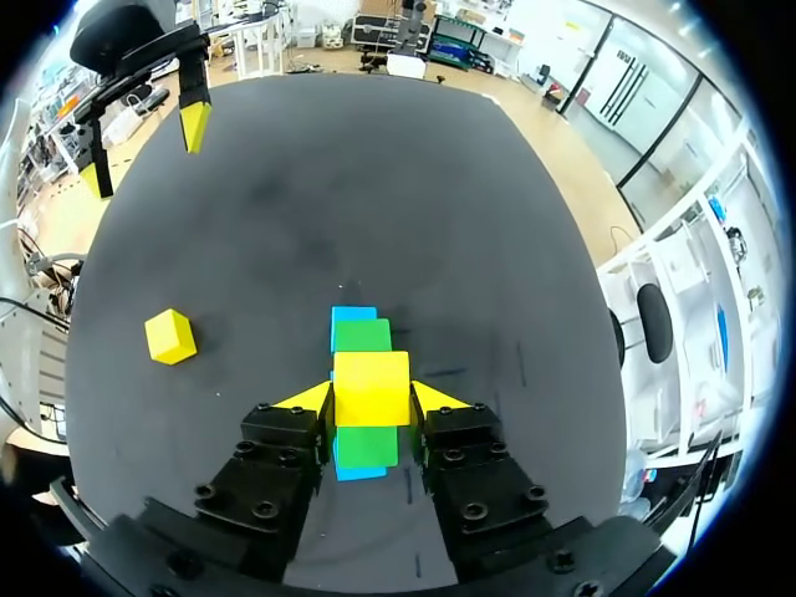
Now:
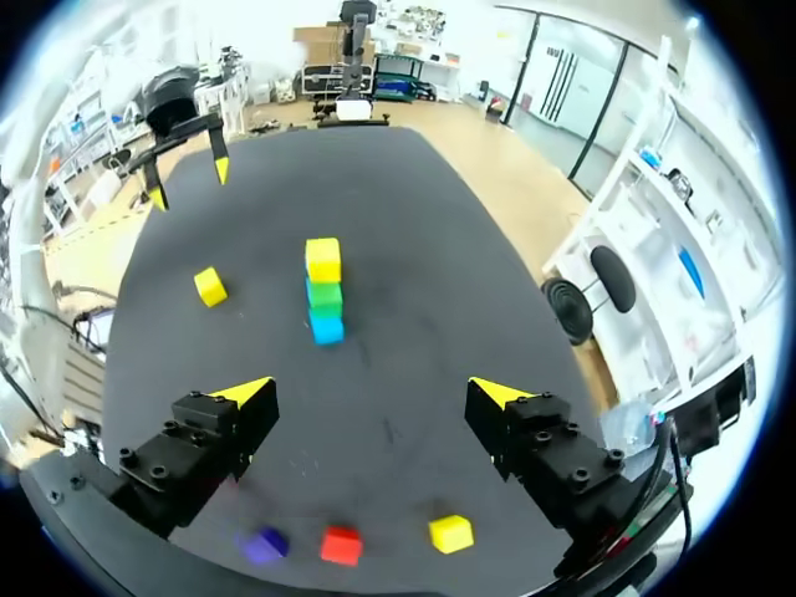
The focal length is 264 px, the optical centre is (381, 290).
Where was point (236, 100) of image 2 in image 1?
[278, 41]
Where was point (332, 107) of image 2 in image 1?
[382, 60]
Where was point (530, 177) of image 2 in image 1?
[580, 175]
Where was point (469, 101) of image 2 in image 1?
[527, 82]
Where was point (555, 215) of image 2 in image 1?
[599, 223]
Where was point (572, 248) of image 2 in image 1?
[617, 268]
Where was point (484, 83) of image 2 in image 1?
[545, 68]
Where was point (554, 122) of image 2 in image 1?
[611, 126]
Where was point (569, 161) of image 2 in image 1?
[620, 169]
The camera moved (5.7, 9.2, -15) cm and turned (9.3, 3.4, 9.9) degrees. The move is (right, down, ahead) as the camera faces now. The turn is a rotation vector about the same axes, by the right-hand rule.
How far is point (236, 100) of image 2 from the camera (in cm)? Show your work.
Same point in image 1: (278, 41)
Lens distortion: too large to triangulate
Depth ≈ 198.0 cm
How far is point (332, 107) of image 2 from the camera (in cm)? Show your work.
Same point in image 1: (382, 60)
Lens distortion: too large to triangulate
Depth ≈ 253.0 cm
